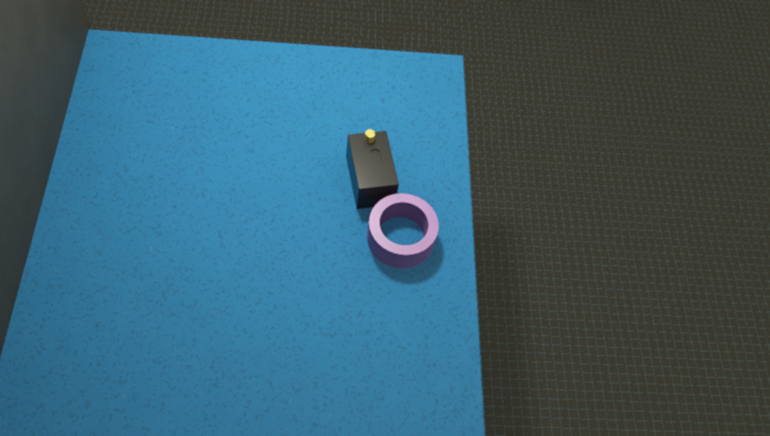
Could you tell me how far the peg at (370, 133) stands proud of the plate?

~1.5cm

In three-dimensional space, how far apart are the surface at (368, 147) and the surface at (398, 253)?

~18.7cm

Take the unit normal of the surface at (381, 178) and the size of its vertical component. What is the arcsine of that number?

~90 deg

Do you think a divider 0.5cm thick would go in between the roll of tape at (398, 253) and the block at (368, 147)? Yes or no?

Yes

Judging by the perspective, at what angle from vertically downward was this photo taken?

~30 deg

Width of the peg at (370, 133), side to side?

~1.6cm

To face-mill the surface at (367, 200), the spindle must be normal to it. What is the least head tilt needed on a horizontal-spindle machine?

~0 deg

